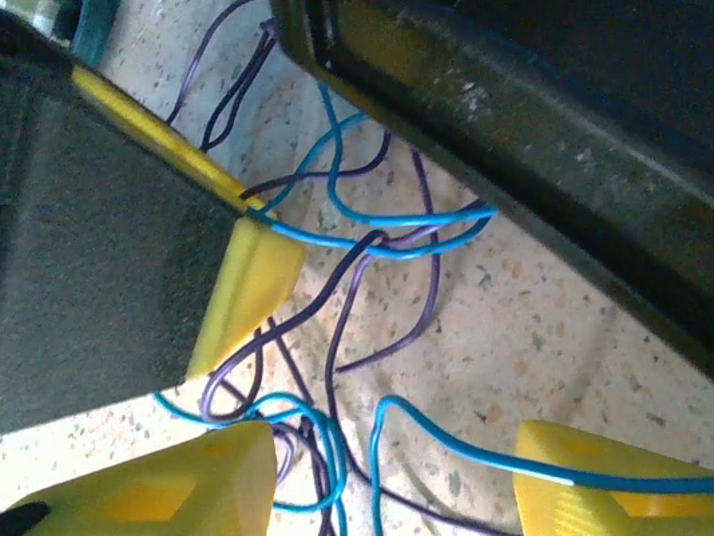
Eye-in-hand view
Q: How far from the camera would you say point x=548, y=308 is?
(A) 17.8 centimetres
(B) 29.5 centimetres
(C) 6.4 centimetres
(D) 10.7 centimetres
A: (D) 10.7 centimetres
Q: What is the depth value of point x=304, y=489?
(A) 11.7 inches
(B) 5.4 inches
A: (B) 5.4 inches
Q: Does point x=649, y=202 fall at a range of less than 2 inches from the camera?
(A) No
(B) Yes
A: (A) No
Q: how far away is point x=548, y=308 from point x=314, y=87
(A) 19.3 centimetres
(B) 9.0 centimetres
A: (B) 9.0 centimetres
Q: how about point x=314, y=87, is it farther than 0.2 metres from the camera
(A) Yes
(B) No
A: (B) No
